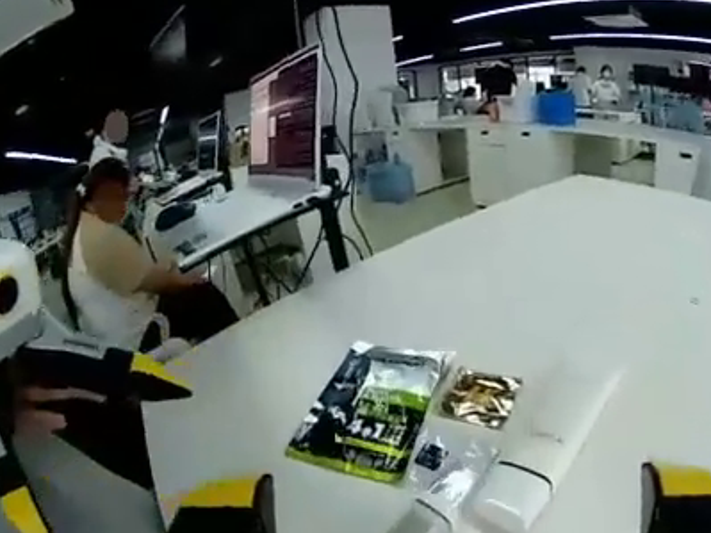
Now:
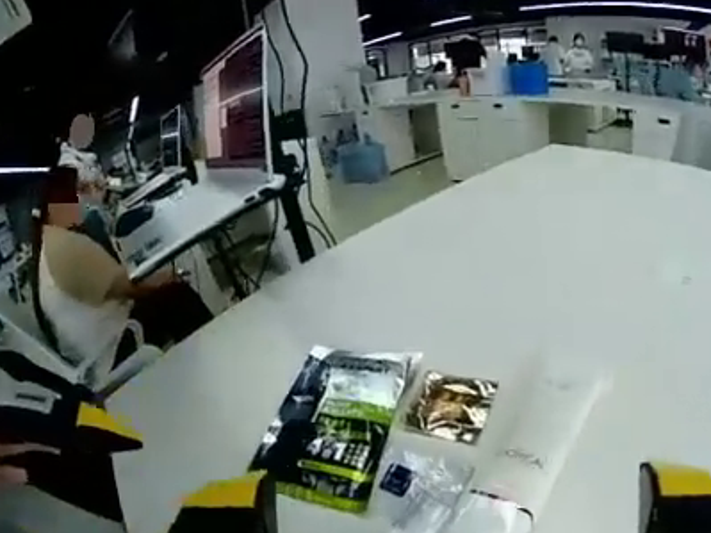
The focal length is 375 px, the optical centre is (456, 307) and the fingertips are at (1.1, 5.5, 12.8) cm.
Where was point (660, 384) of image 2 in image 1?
[669, 387]
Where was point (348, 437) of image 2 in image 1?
[386, 419]
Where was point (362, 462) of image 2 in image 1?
[399, 441]
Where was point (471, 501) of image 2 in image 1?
[497, 474]
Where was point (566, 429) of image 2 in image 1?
[584, 415]
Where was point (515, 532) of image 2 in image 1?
[536, 500]
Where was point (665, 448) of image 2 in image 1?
[674, 443]
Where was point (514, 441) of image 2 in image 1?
[537, 425]
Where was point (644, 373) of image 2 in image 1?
[655, 377]
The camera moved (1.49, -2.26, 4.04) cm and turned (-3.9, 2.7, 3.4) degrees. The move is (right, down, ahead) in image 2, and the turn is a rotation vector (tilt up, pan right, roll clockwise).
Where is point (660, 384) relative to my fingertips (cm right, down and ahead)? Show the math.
Match in image 1: (669, 387)
Lens distortion: noticeable, but triangulation still works here
Without the rotation = (669, 387) rotated by (3.9, -2.7, -3.4) degrees = (648, 347)
Shift in y = 347 - 384 = -37 px
Pixels from centre = 347 - 307 = 40 px
Depth = (focal length * move down - pixels from centre * move ahead) / shift = (375 * (-2.26) - 40 * 4.04) / (-37) = (-847.5 - 161.6) / (-37) = -1009.1 / (-37) = 27.3 cm
Right of the camera ~ 16.8 cm
Down from the camera ~ 6.3 cm
Offset = (right, down, depth) - fingertips = (16.8, 6.3, 27.3) - (1.1, 5.5, 12.8) = (15.7, 0.8, 14.5) cm
If I closed now, would that point be between the fingertips? no
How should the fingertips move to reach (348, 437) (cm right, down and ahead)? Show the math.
Match in image 1: (386, 419)
Lens distortion: too large to triangulate
Estimated depth ~ 27.1 cm
Right of the camera ~ -8.4 cm
Down from the camera ~ 10.1 cm
Offset = (right, down, depth) - fingertips = (-8.4, 10.1, 27.1) - (1.1, 5.5, 12.8) = (-9.5, 4.6, 14.3) cm
If I closed now, would that point be between the fingertips? no
